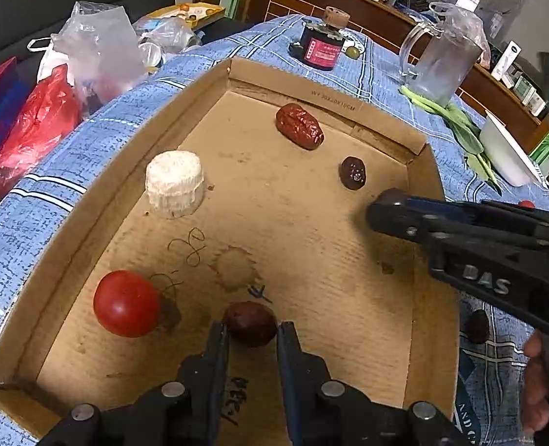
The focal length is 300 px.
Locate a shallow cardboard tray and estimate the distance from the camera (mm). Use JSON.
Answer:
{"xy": [74, 237], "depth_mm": 119}

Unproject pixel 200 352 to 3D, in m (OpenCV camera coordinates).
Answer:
(-0.035, 0.061, 0.129)

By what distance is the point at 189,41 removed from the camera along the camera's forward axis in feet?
2.56

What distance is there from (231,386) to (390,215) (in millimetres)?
127

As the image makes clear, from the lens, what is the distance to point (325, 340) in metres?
0.15

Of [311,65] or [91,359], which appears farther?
[311,65]

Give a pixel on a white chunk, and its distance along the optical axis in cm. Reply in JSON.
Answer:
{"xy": [174, 186], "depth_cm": 14.9}

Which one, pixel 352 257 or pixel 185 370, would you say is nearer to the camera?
pixel 185 370

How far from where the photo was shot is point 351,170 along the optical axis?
0.722 ft

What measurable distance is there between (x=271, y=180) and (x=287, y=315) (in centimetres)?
9.6

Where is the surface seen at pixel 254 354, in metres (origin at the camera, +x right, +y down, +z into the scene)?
(-0.009, 0.064, 0.135)

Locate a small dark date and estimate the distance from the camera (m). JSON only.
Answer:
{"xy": [353, 172], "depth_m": 0.218}

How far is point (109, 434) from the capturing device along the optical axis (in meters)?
0.06

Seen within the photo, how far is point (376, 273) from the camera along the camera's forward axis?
7.39 inches

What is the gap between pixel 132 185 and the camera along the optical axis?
16.0cm

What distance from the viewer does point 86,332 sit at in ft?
0.39

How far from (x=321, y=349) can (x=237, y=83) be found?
238 millimetres

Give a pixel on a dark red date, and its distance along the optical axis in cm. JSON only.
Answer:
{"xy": [250, 322], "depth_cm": 12.0}

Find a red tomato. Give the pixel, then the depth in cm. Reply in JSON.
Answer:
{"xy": [127, 303], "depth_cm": 10.9}

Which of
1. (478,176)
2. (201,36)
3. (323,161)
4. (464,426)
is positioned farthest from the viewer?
(201,36)

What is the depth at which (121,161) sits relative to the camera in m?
0.15

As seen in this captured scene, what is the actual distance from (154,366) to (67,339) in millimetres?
47
